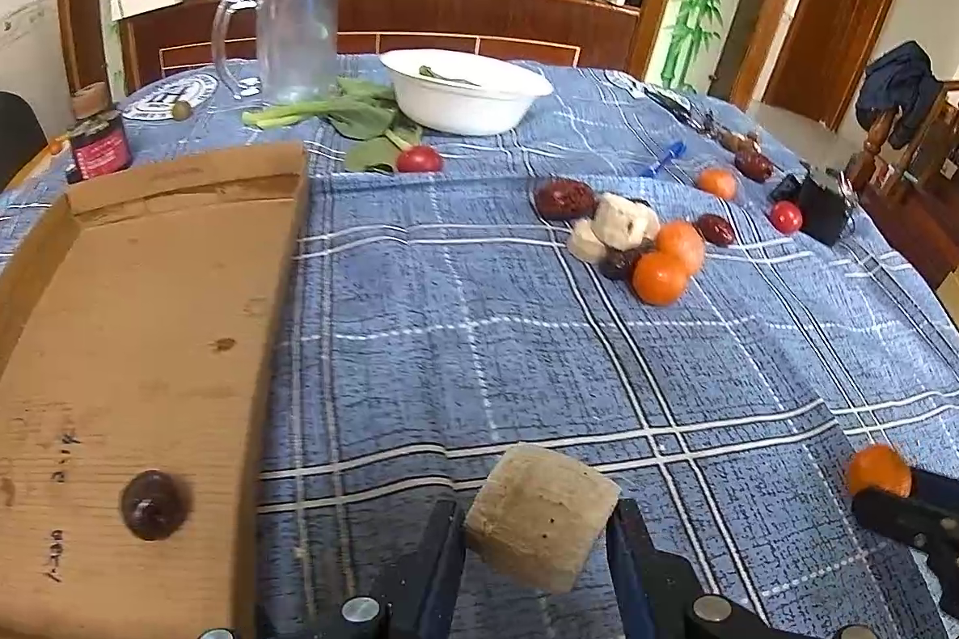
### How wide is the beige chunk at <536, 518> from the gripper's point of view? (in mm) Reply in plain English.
Something like 28 millimeters.

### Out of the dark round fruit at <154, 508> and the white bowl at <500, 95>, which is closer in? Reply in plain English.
That's the dark round fruit.

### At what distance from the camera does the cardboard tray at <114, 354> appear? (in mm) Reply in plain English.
It's roughly 186 millimeters from the lens.

